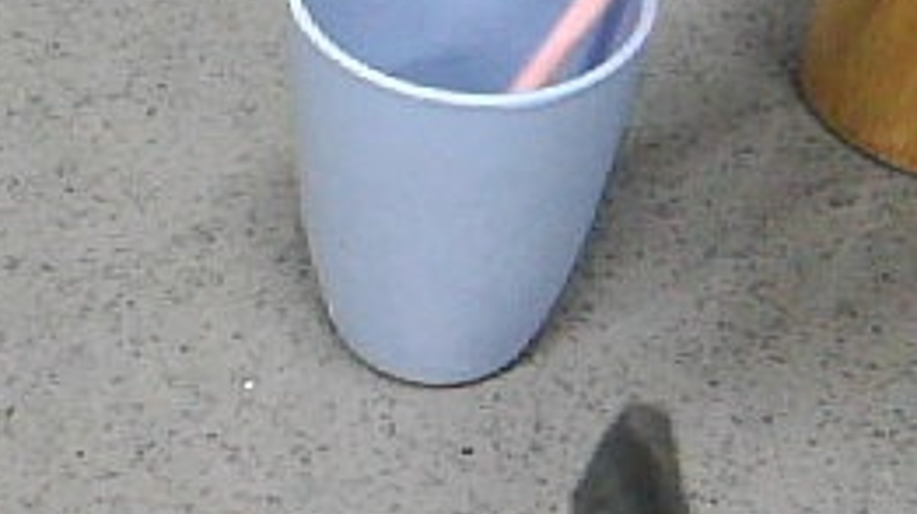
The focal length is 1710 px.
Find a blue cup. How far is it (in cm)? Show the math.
Pixel: (446, 187)
Edges: (299, 137), (627, 115)
Apparent size = √((627 − 299)² + (137 − 115)²) = 329 px
Actual size ≈ 7.0 cm
Depth = focal length × actual size ÷ apparent size = 1710 × 7.0 ÷ 329 = 36.4 cm
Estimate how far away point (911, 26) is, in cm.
45.1
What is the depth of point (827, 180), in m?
0.476
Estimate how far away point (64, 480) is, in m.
0.399
